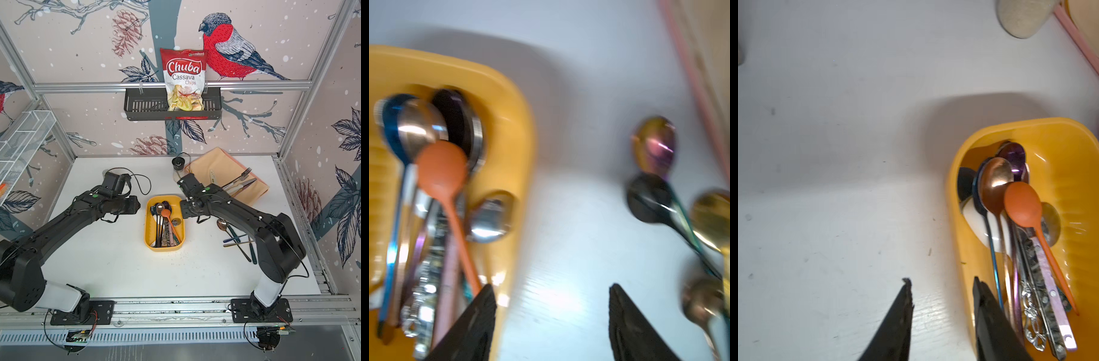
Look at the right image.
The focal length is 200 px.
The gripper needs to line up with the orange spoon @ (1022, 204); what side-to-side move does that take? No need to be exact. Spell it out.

Right: eight centimetres.

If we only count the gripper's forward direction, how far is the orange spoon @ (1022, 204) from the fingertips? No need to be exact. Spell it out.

Eleven centimetres.

